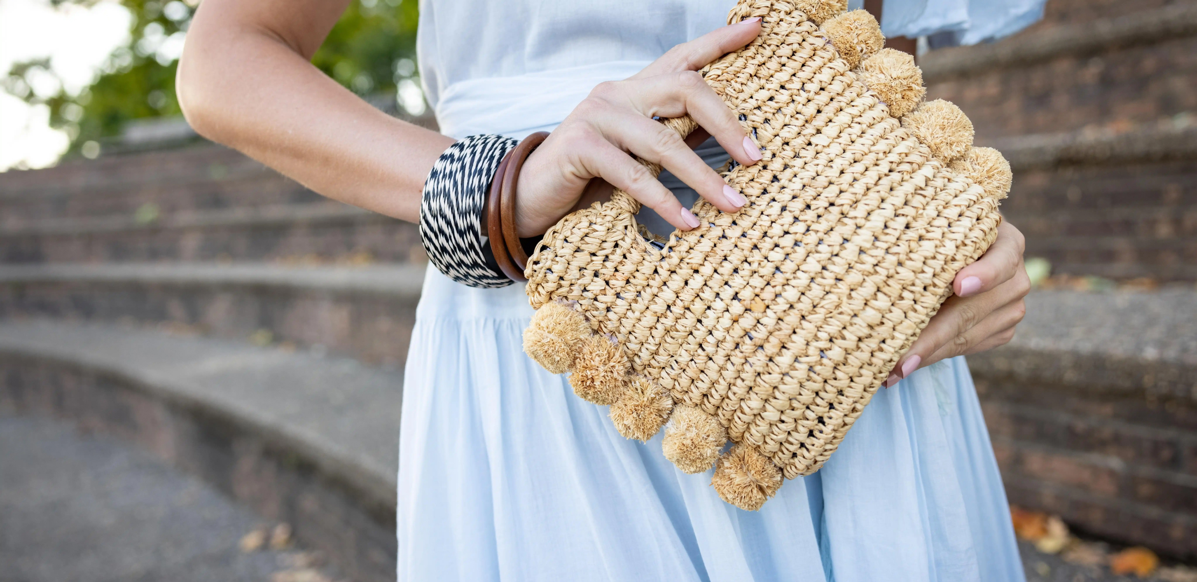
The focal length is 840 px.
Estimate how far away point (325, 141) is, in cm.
50.6
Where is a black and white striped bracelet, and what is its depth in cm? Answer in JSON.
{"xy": [462, 210], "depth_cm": 44.9}
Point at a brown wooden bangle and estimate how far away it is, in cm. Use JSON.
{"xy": [511, 199], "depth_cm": 44.2}
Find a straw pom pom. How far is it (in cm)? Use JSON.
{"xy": [941, 128], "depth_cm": 43.0}
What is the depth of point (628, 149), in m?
0.431
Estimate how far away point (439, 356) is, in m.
0.562
